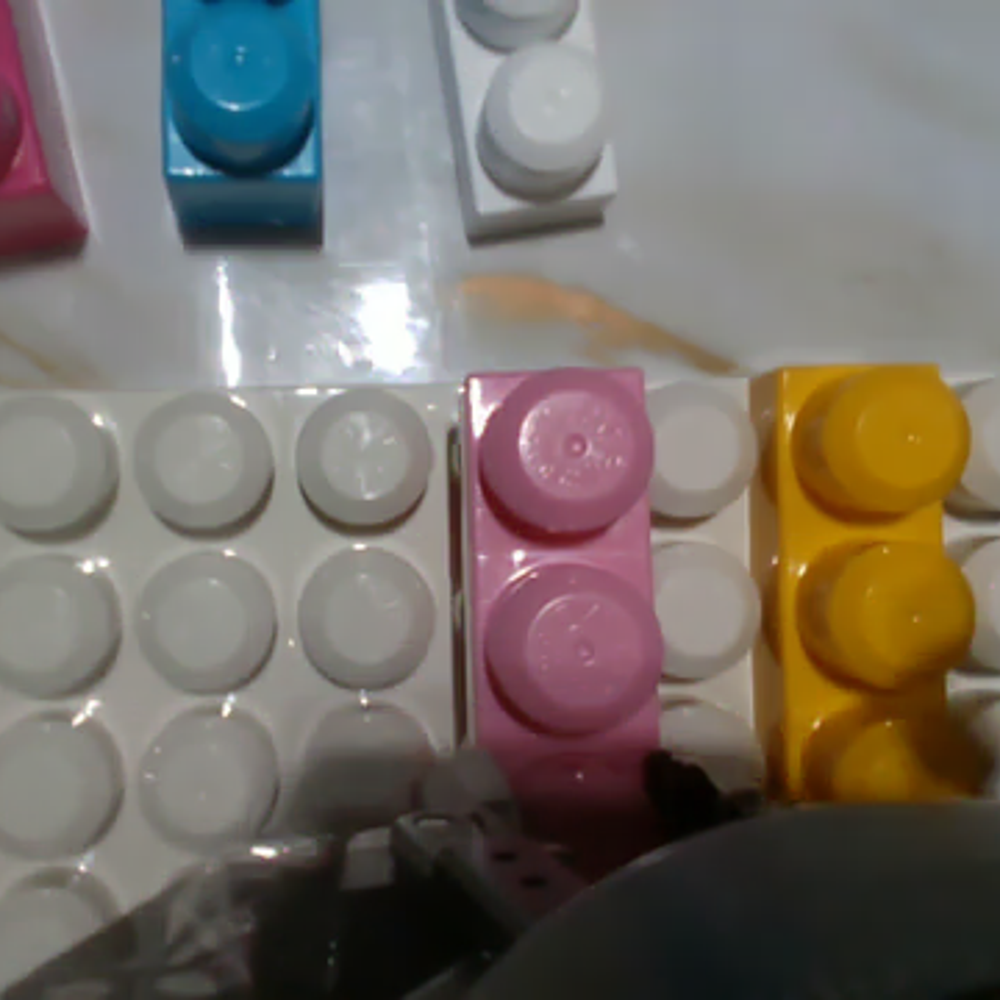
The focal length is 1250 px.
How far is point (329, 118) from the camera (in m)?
0.285
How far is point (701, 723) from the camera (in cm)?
25.1
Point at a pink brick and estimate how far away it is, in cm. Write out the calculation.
Position in the image: (556, 431)
Opposite edges: (470, 619), (650, 614)
Size in the image = √((650 − 470)² + (619 − 614)²) = 180 px
Real size ≈ 2.8 cm
Depth = focal length × real size / size in the image = 1250 × 2.8 / 180 = 19.4 cm
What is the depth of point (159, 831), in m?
0.247
